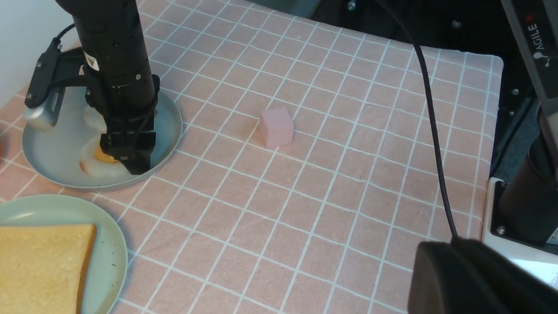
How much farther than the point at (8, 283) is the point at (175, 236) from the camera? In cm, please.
8.1

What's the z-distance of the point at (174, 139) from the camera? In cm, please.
63.3

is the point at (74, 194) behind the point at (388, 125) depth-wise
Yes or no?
no

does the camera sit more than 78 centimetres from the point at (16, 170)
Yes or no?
no

